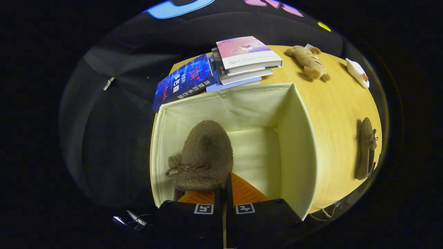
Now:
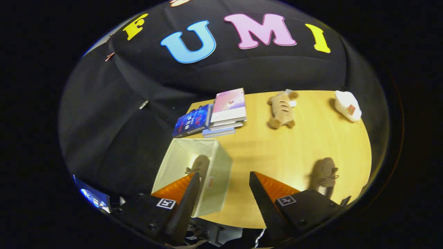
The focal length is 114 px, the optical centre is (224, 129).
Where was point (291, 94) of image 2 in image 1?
[313, 49]
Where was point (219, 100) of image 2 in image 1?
[224, 46]
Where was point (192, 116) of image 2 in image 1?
[181, 72]
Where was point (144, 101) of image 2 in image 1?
[108, 79]
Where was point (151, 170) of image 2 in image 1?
[140, 167]
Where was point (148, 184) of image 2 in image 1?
[144, 185]
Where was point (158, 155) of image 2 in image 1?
[142, 144]
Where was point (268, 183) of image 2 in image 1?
on the gripper
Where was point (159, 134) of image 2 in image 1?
[136, 117]
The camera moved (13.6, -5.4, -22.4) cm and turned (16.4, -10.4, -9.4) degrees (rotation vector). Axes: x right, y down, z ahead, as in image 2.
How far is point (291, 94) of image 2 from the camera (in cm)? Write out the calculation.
In image 1: (313, 49)
Lens distortion: too large to triangulate
Depth by eye ≈ 47.3 cm
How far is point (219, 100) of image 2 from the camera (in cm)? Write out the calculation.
In image 1: (224, 46)
Lens distortion: too large to triangulate
Depth by eye ≈ 59.4 cm
